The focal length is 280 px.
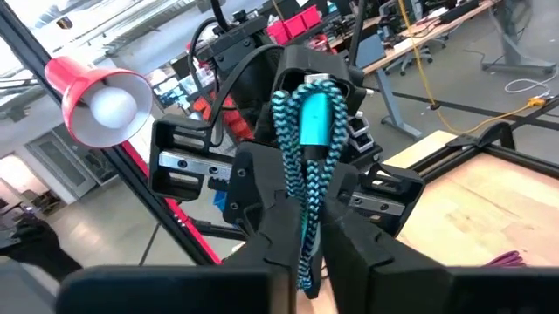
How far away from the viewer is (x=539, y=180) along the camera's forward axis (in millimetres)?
555

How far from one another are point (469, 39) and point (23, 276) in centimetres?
503.6

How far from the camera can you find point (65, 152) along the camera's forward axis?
4838 mm

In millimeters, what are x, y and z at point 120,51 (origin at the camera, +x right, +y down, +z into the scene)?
(-2593, -1743, 4517)

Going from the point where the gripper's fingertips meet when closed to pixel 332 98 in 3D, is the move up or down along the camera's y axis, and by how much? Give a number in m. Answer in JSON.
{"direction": "up", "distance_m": 0.039}

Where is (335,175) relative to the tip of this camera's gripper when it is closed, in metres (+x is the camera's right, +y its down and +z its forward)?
(0.024, -0.008, 0.066)

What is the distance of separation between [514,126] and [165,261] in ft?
10.56

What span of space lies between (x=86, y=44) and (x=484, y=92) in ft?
16.86

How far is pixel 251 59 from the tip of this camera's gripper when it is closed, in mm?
153

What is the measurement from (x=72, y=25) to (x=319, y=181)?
500.5 centimetres

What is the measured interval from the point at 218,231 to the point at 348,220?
1.976 ft

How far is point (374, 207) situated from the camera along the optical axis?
0.665ft

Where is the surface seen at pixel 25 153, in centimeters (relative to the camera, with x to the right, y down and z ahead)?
(-423.3, -9.5, 463.5)

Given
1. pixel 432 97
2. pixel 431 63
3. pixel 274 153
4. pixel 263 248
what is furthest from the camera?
pixel 431 63

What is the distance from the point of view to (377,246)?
0.215 ft

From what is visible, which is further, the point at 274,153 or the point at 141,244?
the point at 141,244

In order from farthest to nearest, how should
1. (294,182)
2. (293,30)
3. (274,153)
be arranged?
(293,30) > (274,153) > (294,182)

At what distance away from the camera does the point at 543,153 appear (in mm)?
1686

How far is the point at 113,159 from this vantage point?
54.4cm

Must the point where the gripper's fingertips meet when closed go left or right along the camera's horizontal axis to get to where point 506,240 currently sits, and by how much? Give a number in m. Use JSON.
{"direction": "right", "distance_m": 0.386}

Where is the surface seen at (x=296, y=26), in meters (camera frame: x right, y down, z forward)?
(0.118, -0.985, 2.090)

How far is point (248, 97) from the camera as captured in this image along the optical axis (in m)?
0.24

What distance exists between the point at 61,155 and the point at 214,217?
3.57 m

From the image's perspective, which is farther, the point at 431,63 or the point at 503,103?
the point at 431,63

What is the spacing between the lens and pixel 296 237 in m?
0.07

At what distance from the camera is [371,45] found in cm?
218.3

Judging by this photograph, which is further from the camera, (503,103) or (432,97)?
(432,97)
